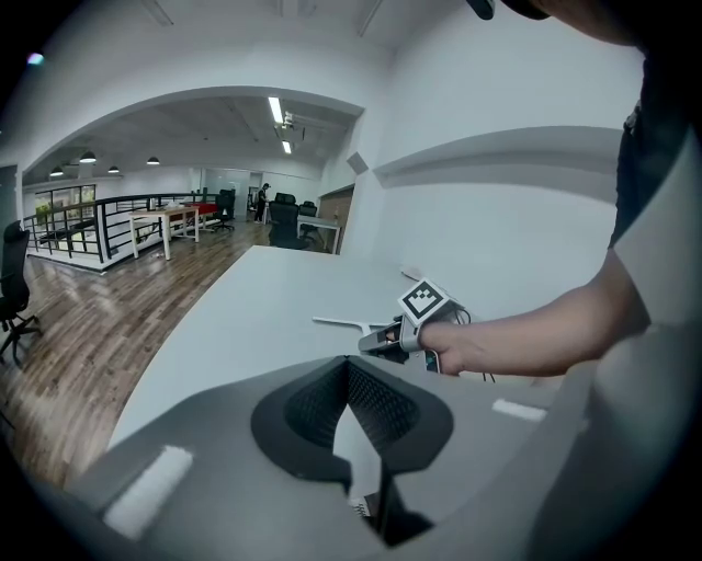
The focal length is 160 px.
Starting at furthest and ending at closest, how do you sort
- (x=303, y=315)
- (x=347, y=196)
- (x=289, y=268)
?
(x=347, y=196) → (x=289, y=268) → (x=303, y=315)

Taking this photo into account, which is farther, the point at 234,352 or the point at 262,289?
the point at 262,289

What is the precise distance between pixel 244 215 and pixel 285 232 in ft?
11.065

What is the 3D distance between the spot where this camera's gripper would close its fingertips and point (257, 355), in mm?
262

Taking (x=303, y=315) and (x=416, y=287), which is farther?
(x=303, y=315)

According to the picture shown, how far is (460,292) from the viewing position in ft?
2.370

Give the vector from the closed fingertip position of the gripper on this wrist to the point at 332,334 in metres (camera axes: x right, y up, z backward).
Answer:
(-0.044, -0.081, -0.267)

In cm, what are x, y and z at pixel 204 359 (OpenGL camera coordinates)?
(-26.2, -15.0, -22.8)

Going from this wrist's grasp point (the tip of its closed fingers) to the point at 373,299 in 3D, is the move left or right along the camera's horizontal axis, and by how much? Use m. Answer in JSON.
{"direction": "right", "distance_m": 0.082}

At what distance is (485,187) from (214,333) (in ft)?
3.639

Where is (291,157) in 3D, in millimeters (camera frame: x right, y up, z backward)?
(-1798, 3841, -4423)

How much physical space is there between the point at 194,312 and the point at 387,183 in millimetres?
1694

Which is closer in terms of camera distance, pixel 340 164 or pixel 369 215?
pixel 369 215

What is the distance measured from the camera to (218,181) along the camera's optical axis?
152.53 inches

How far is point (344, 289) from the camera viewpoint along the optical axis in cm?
61.1

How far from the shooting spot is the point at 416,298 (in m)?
0.265

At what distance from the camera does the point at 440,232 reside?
86.2 centimetres

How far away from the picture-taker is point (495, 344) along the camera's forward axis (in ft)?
0.525

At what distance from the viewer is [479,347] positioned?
0.173m

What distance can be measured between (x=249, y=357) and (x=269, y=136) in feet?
20.556

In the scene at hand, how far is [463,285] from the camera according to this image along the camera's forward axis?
0.706 m

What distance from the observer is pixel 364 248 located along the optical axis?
171.3 centimetres

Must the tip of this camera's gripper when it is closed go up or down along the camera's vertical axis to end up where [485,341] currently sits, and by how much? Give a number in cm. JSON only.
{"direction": "down", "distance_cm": 2.9}

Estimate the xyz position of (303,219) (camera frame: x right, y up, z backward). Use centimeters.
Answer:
(-80.0, 104.7, -282.2)

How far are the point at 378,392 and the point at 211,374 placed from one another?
0.301 meters

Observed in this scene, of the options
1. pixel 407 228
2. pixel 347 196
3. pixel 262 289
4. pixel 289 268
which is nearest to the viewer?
pixel 262 289

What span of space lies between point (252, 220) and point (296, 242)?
11.973 ft
